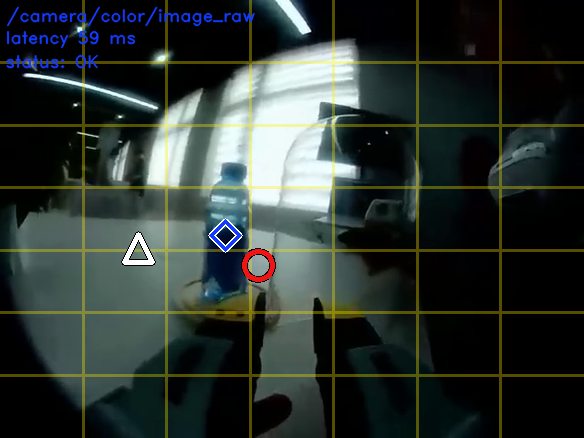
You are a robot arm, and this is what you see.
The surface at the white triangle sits 45 cm from the camera.
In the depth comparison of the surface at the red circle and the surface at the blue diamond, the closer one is the surface at the blue diamond.
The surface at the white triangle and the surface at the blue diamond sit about 47 cm from each other.
